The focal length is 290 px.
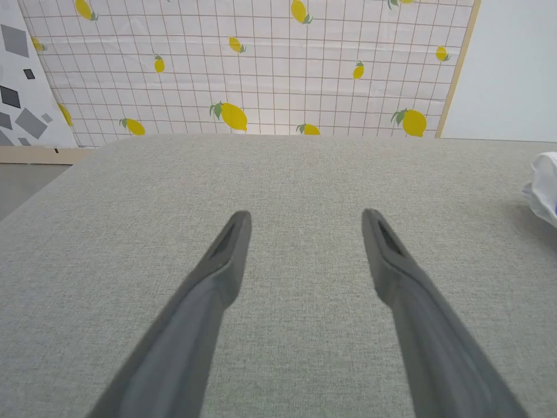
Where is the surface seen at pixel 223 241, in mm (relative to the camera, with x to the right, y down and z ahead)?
(-18, 11, 98)

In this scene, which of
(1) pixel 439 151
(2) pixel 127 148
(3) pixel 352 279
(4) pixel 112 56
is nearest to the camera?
(3) pixel 352 279

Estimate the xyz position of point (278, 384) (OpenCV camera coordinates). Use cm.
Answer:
(0.0, 10.2, 16.9)

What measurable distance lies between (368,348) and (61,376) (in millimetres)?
191

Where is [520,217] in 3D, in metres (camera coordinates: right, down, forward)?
(0.234, 0.009, 0.256)

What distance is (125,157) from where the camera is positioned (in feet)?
1.325

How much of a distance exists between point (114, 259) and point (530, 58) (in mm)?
1295

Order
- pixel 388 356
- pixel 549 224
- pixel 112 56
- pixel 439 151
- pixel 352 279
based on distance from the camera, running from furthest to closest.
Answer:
pixel 112 56 > pixel 439 151 > pixel 549 224 > pixel 352 279 > pixel 388 356

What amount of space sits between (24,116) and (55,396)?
1173mm

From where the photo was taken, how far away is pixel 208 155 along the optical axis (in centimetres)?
38.5

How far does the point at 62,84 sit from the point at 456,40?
3.906ft

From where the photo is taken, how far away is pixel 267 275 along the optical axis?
22.5 centimetres

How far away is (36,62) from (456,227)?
118.0 cm

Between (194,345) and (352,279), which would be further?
(352,279)

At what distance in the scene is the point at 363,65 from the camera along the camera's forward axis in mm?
794

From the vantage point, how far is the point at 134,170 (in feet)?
1.205

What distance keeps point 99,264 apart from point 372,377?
0.229m

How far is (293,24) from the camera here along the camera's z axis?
749 mm

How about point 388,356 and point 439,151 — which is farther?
point 439,151

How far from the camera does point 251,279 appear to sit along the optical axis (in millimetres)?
224

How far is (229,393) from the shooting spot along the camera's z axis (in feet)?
0.551

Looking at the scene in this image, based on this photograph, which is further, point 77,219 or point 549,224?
point 77,219

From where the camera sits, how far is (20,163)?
43.96 inches
